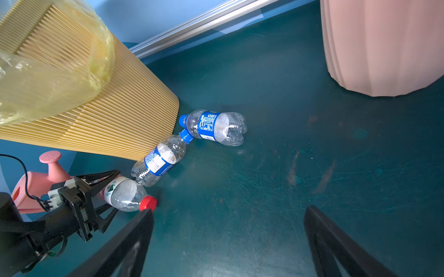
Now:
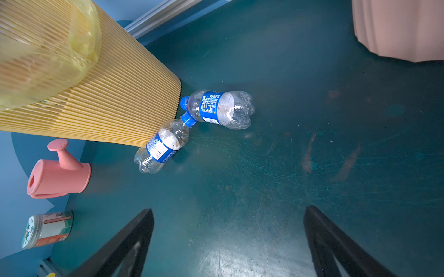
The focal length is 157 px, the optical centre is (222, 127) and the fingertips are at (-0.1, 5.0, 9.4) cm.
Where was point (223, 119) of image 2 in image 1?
[219, 136]
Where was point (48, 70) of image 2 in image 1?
[67, 89]
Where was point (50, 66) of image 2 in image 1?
[70, 85]
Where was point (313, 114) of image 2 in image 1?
[297, 135]
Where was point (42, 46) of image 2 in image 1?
[66, 68]
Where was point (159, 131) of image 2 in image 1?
[158, 146]
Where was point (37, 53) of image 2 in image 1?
[61, 75]
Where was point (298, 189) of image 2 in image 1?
[284, 201]
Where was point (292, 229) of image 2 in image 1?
[279, 238]
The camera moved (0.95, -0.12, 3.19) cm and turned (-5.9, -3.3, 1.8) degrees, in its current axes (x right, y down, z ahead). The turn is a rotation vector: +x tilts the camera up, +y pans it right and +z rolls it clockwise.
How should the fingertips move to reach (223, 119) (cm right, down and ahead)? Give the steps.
Same point in image 1: (219, 136)
Lens distortion: small
Corrected for the turn = (219, 136) rotated by (5.9, 3.3, -1.8) degrees = (228, 120)
Shift in x = 228 - 223 = 5 px, too small to triangulate
Depth ≈ 26.2 cm
Right of the camera ≈ 0.1 cm
Down from the camera ≈ -1.2 cm
From the fingertips = (right, down, depth) - fingertips = (0.1, -1.2, 26.2) - (-0.1, 5.0, 9.4) = (0.2, -6.2, 16.8) cm
If I closed now, would that point be between the fingertips? no
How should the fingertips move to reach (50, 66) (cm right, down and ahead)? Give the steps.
Same point in image 1: (70, 85)
Lens distortion: small
Corrected for the turn = (70, 85) rotated by (5.9, 3.3, -1.8) degrees = (81, 74)
Shift in x = 81 - 50 = 31 px
Pixels from centre = 81 - 222 = -141 px
Depth = (focal length × move right - pixels from centre × move ahead) / shift = (157 × 0.95 - (-141) × 3.19) / 31 = (149.15 - (-449.79)) / 31 = 598.94 / 31 = 19.3 cm
Right of the camera ≈ -21.3 cm
Down from the camera ≈ -7.0 cm
From the fingertips = (right, down, depth) - fingertips = (-21.3, -7.0, 19.3) - (-0.1, 5.0, 9.4) = (-21.2, -12.0, 9.9) cm
If I closed now, would that point be between the fingertips? no
